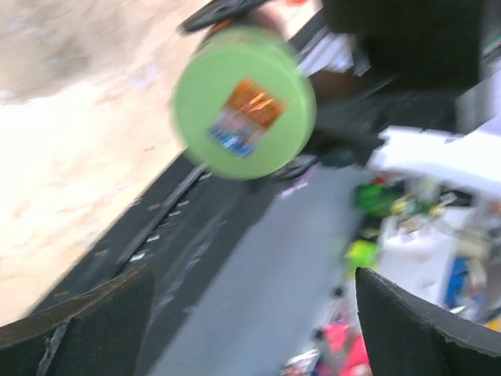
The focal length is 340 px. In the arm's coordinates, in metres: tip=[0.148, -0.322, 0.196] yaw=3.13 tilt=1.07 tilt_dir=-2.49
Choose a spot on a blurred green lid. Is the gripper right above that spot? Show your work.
Blurred green lid: at (243, 100)
Where the gripper would land: (49, 206)
Gap right in the image ≈ -0.011 m, after correcting for the viewing angle (in raw pixels, the point is right of the landing spot)
Gap up in the image ≈ 0.069 m
Image right, in the arm's axes = (cos(yaw), sin(yaw)) = (cos(3.13), sin(3.13)) = (-1.000, 0.012)
Image up, in the arm's axes = (-sin(yaw), cos(yaw)) = (-0.012, -1.000)
Move = gap right × image right + gap up × image up = -0.011 × (-1.000, 0.012) + 0.069 × (-0.012, -1.000) = (0.010, -0.069) m
Target = tip + move = (0.148, -0.322) + (0.010, -0.069) = (0.158, -0.391) m
Distance to move = √(0.010² + (-0.069)²) = 0.070 m
Lined up (within 0.02 m)? 0.070 ≥ 0.02, so no
